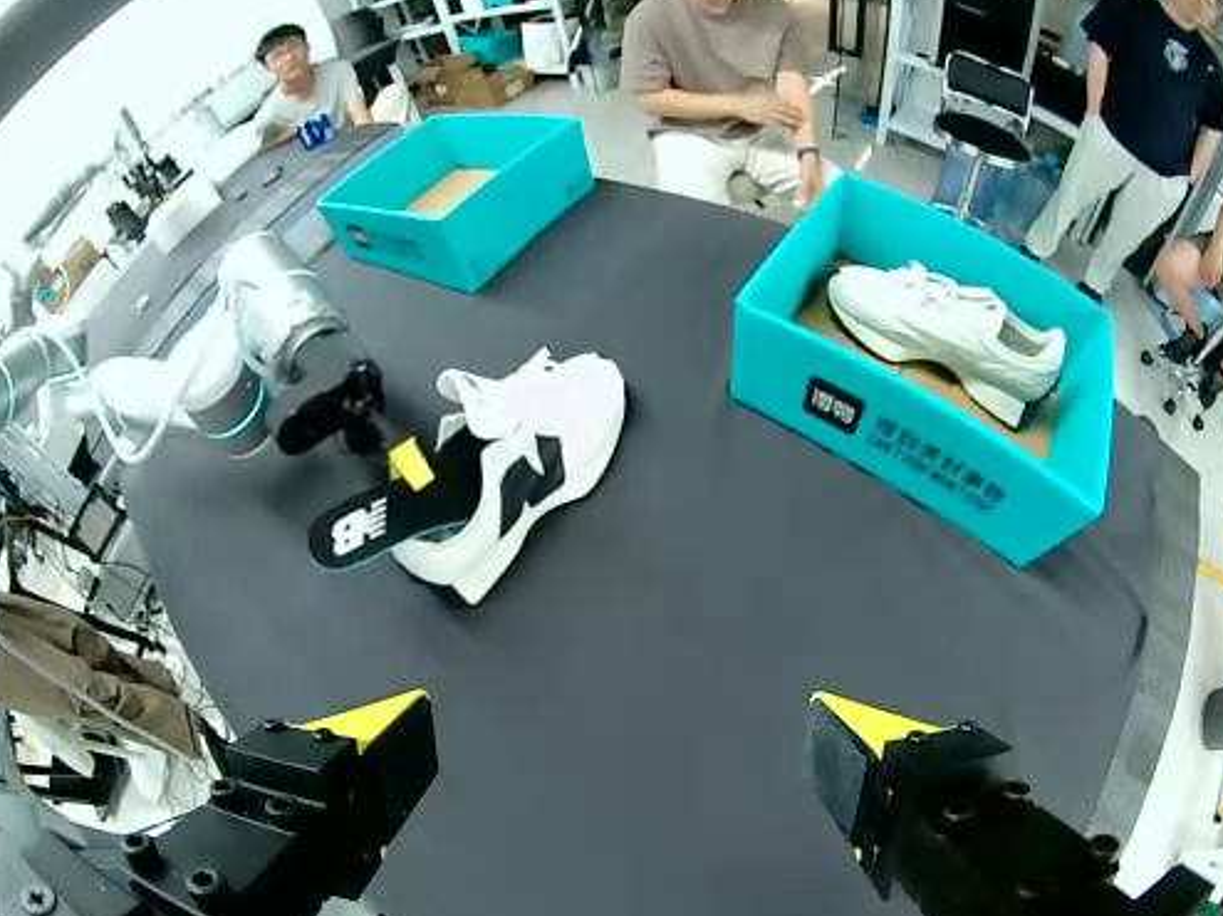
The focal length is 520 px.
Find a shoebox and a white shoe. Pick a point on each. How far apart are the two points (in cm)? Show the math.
Shoebox: pixel (1026, 486), depth ≈ 34.0 cm
White shoe: pixel (548, 422), depth ≈ 47.4 cm
Difference across the image ≈ 41.2 cm
Depth difference = 47.4 - 34.0 = 13.4 cm
Distance = √(difference across the image² + depth difference²) = √(41.2² + 13.4²) = 43.3 cm
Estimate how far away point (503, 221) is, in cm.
63.6
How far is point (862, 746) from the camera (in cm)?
9.0
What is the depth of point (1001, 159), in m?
1.054
